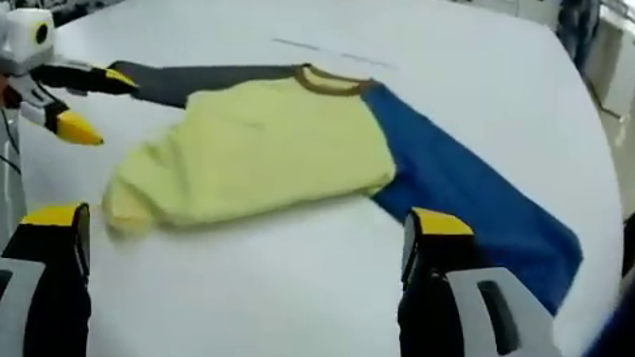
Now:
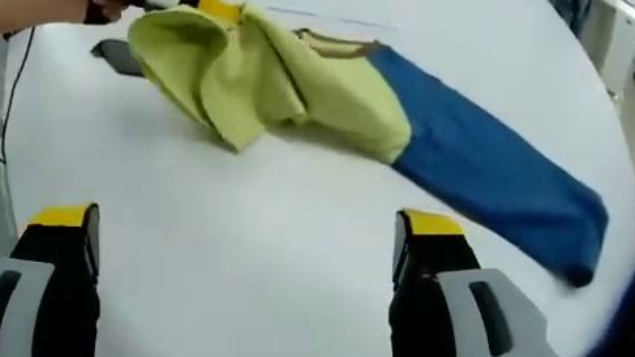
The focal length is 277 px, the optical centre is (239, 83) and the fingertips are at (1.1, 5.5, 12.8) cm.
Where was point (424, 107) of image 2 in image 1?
[409, 146]
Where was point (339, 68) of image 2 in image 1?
[333, 106]
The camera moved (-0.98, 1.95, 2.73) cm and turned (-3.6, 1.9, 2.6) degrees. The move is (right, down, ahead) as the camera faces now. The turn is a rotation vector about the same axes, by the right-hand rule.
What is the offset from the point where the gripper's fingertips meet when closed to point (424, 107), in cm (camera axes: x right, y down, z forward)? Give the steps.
Same point in image 1: (409, 146)
Lens distortion: too large to triangulate
Depth by eye ≈ 23.5 cm
Right of the camera ≈ 18.6 cm
Down from the camera ≈ 2.5 cm
Offset = (right, down, depth) − fingertips = (18.6, 2.5, 23.5) − (1.1, 5.5, 12.8) = (17.5, -3.0, 10.7) cm
Between the fingers? no
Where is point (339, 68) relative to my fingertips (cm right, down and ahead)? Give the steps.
Same point in image 1: (333, 106)
Lens distortion: small
Corrected for the turn = (333, 106) rotated by (3.6, -1.9, -2.6) degrees = (323, 84)
Disparity in x = 323 − 339 = -16 px
Pixels from centre = 323 − 239 = 84 px
Depth = (focal length × move right − pixels from centre × move ahead) ÷ disparity = (277 × (-0.98) − 84 × 2.73) ÷ (-16) = (-271.46 − 229.32) ÷ (-16) = -500.78 ÷ (-16) = 31.3 cm
Right of the camera ≈ 11.8 cm
Down from the camera ≈ -1.8 cm
Offset = (right, down, depth) − fingertips = (11.8, -1.8, 31.3) − (1.1, 5.5, 12.8) = (10.7, -7.3, 18.5) cm
Between the fingers? no
